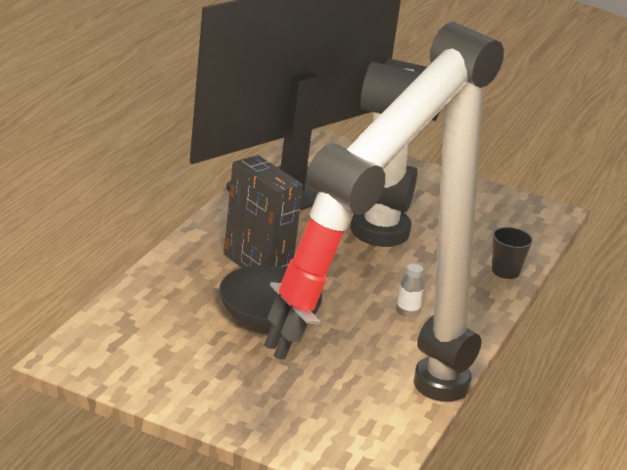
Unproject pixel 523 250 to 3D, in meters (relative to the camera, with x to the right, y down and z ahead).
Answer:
(0.420, 0.030, 3.070)

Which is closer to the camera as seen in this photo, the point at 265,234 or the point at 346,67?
the point at 265,234

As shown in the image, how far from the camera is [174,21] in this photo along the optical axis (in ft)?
19.240

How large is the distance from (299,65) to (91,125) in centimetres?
197.2

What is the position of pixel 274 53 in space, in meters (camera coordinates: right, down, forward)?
(-0.078, -0.368, 3.107)

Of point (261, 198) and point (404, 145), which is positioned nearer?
point (404, 145)

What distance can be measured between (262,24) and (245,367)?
0.724 m

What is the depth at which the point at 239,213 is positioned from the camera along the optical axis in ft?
9.802

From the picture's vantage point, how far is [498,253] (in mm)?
3085

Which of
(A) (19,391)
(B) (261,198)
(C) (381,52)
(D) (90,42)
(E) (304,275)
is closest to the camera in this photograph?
(E) (304,275)

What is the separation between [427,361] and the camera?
108.47 inches

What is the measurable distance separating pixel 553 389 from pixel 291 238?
4.257 feet

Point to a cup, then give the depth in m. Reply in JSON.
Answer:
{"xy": [509, 252], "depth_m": 3.068}

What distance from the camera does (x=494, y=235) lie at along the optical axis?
3.092m

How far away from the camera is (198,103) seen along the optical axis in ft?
9.918

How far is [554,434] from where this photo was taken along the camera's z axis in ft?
12.571

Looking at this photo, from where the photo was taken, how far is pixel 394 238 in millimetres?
3158

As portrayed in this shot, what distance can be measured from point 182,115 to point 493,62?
114.84 inches

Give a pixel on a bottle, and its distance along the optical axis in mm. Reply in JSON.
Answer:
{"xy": [410, 292], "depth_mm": 2914}
